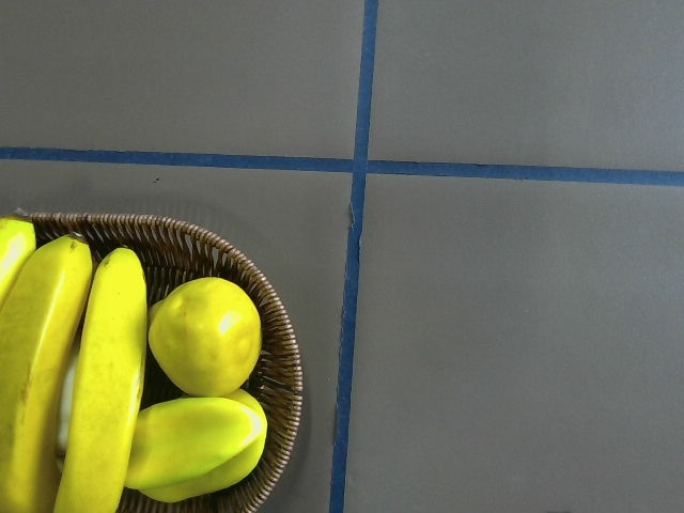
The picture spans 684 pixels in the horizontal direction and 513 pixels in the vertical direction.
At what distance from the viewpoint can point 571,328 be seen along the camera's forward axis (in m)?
0.348

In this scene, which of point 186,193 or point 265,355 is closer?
point 265,355

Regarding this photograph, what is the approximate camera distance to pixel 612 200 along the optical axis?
349 mm

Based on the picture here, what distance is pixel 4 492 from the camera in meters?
0.271

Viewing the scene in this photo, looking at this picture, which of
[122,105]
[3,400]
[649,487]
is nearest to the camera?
[3,400]

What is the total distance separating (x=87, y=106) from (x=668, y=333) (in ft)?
1.537

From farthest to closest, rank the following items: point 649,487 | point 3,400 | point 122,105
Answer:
point 122,105 > point 649,487 > point 3,400

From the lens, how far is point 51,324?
29.0 centimetres

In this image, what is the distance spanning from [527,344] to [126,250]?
28.6 centimetres

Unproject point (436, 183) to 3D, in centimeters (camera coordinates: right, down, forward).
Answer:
(6.9, -5.3, 36.3)

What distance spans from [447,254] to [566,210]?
90 mm

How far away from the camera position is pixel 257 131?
38.1 centimetres

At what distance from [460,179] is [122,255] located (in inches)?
9.51

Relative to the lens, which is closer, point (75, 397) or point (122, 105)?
point (75, 397)

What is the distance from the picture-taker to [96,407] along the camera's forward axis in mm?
282

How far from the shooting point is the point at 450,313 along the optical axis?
357 mm

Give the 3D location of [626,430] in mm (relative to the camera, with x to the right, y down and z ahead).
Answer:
(196, 121, 340)

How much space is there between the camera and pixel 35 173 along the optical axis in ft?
1.309

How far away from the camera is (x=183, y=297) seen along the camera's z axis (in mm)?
305

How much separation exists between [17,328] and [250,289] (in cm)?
13.7

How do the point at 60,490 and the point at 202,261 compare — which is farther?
the point at 202,261

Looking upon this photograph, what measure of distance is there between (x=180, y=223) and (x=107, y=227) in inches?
2.18

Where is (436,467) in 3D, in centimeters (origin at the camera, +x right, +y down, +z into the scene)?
(6.6, 15.2, 35.2)
